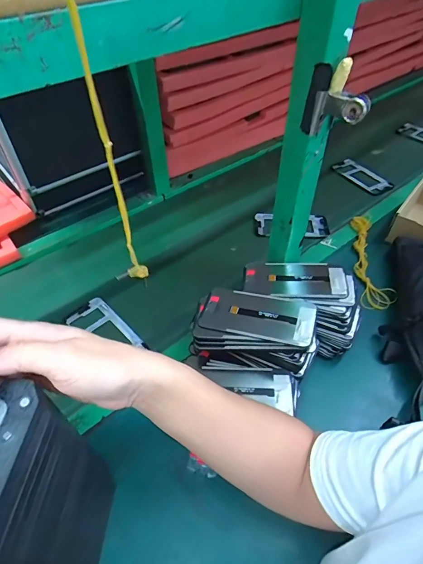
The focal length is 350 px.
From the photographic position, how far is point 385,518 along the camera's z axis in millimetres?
273

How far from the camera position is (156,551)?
39.9 cm

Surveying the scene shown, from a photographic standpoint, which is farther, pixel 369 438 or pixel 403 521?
pixel 369 438

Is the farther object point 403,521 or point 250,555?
point 250,555

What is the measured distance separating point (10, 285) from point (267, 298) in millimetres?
508

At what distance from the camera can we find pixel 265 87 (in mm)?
791

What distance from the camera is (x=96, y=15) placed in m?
0.266

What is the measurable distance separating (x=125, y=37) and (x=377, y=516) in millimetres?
430

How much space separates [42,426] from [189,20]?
1.095ft

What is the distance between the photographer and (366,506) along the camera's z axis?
0.297 metres

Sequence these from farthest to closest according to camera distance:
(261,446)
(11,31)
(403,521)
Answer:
(261,446) > (403,521) > (11,31)

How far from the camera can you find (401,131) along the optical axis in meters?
1.105

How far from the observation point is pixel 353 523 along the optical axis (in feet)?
1.031

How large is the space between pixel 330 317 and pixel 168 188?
1.702 ft

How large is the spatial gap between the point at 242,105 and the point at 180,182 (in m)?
0.256

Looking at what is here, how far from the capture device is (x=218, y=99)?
94.2 centimetres

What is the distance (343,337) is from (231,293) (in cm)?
17.7

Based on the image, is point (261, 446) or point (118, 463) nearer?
point (261, 446)

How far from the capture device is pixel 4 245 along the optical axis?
704mm

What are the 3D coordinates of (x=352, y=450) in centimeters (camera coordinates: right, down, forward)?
(12.9, 15.4, 32.1)

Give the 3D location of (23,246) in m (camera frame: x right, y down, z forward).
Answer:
(-0.389, -0.073, 0.723)

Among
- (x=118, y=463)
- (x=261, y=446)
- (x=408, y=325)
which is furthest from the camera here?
(x=408, y=325)

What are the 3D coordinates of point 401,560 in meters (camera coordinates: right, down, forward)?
(0.131, 0.193, 0.242)
